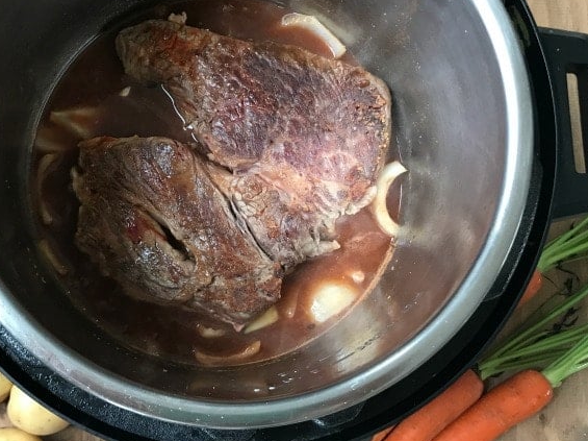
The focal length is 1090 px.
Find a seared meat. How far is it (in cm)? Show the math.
Location: (272, 128)
Opposite edges: (145, 22), (363, 205)
Size in the image = √((363 − 145)² + (205 − 22)²) = 285 px
Physical size ≈ 17.3 cm
Distance = focal length × physical size ÷ size in the image = 1090 × 17.3 ÷ 285 = 66.2 cm
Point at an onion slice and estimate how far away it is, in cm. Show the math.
Location: (316, 30)
Opposite edges: (284, 15), (344, 50)
Size in the image = √((344 − 284)² + (50 − 15)²) = 69 px
Physical size ≈ 4.4 cm
Distance = focal length × physical size ÷ size in the image = 1090 × 4.4 ÷ 69 = 69.5 cm
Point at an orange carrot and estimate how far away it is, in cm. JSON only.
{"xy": [470, 433], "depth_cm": 66.9}
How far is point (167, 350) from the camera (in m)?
0.65
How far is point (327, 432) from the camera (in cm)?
55.7
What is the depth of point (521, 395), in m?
0.67
